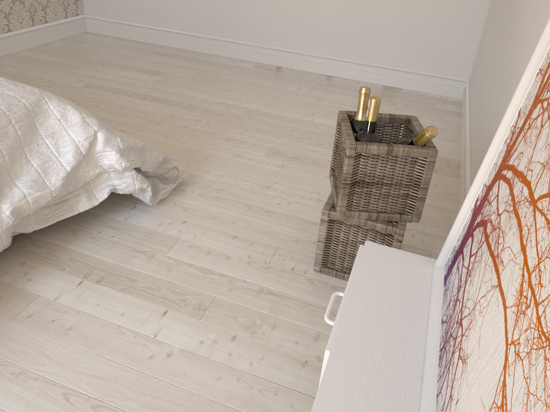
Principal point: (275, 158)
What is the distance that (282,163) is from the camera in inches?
94.7

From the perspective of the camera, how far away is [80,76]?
3.30 metres

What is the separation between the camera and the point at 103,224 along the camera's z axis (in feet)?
6.09

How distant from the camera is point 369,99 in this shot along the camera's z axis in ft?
4.68

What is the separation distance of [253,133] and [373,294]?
1.79m

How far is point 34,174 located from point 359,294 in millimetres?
1163

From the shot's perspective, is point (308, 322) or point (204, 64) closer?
point (308, 322)

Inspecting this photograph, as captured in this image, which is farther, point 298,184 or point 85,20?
point 85,20

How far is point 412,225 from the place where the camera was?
2.01 m

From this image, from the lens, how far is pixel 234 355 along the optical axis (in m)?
1.36

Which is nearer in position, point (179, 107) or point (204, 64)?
point (179, 107)

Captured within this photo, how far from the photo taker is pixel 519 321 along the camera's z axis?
0.51m

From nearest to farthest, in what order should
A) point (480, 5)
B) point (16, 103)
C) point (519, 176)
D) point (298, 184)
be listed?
point (519, 176) → point (16, 103) → point (298, 184) → point (480, 5)

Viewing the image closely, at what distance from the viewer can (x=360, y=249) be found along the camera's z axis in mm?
1139

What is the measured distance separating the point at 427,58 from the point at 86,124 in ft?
8.40

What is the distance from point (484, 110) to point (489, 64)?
372 mm

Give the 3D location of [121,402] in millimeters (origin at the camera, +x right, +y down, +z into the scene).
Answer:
(-394, 625, 1215)

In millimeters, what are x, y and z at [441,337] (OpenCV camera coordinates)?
(292, 314, 831)

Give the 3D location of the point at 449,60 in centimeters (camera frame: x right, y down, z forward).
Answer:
(125, -70, 340)

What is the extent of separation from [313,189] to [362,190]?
0.71 metres

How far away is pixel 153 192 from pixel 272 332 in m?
0.87

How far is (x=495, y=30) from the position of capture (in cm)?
249

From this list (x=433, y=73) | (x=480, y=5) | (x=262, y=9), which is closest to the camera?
(x=480, y=5)
